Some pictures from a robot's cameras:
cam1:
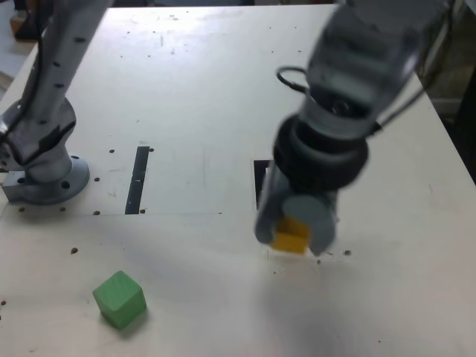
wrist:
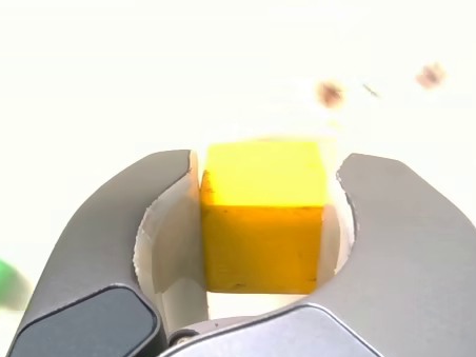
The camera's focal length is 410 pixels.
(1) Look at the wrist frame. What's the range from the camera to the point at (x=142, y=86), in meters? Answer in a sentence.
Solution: The distance from the camera to the point at (x=142, y=86) is 0.194 meters.
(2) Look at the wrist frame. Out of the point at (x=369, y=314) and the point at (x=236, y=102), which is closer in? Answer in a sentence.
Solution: For the point at (x=369, y=314) versus the point at (x=236, y=102), closer to the camera is the point at (x=369, y=314).
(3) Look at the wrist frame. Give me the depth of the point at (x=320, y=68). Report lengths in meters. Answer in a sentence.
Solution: From where the picture was taken, the point at (x=320, y=68) is about 0.182 meters away.
